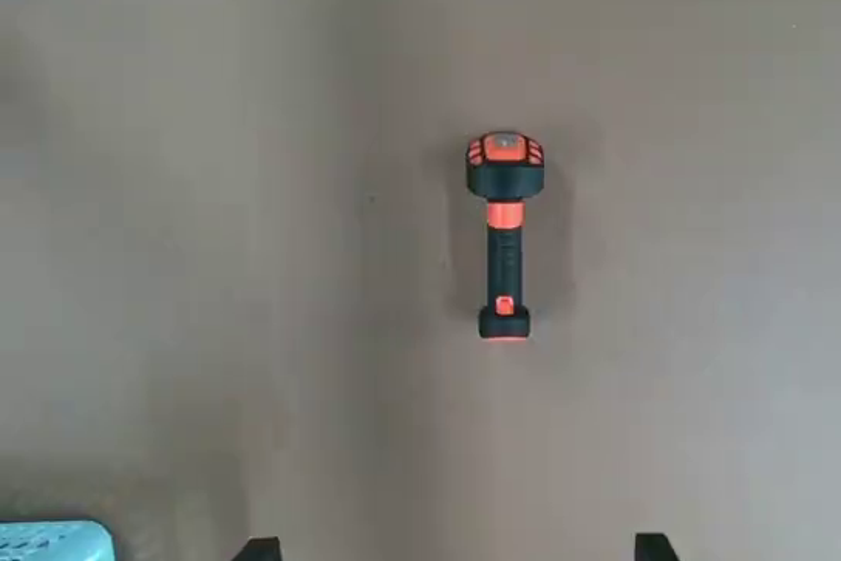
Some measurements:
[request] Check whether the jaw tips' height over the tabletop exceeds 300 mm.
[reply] yes
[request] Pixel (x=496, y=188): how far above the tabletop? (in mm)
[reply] roughly 81 mm
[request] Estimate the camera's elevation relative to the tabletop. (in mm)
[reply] roughly 602 mm
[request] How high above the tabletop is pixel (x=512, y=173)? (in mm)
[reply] roughly 82 mm
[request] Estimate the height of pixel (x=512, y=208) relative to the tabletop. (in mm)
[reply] roughly 71 mm
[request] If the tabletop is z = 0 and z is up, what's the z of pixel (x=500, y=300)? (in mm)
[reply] roughly 60 mm
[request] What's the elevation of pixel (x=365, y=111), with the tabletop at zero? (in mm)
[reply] roughly 0 mm
